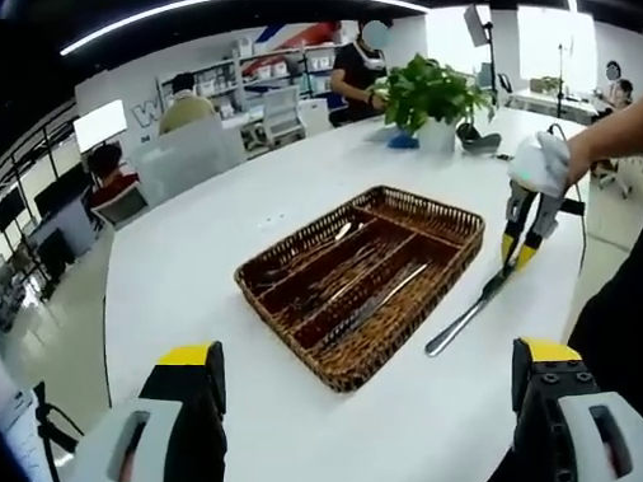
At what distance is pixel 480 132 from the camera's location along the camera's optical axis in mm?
941

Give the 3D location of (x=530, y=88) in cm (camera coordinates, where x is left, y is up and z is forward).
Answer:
(-301.6, 227.1, 257.0)

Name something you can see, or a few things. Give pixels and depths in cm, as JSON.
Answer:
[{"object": "table", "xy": [181, 286], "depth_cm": 49.0}, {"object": "basket", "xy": [365, 280], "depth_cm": 35.9}, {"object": "plant", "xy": [428, 96], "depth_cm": 66.6}]

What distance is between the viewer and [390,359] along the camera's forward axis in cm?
29.5

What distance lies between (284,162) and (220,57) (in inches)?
174.83

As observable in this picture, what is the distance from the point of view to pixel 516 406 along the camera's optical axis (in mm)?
68

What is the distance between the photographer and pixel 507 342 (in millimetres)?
258

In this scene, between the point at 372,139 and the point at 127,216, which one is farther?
the point at 127,216

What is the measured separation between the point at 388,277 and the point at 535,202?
42.2 centimetres

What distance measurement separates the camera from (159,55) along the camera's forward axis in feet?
10.35

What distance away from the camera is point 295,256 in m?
0.48

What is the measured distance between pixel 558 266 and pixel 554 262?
11 millimetres

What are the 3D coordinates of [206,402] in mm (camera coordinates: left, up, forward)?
(41, -54, 73)

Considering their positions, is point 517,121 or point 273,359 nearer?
point 273,359

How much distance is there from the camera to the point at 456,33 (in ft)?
11.82

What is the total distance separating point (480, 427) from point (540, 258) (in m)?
0.31

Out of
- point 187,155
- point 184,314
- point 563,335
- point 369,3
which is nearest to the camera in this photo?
point 563,335

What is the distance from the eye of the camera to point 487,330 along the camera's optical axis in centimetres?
28.4
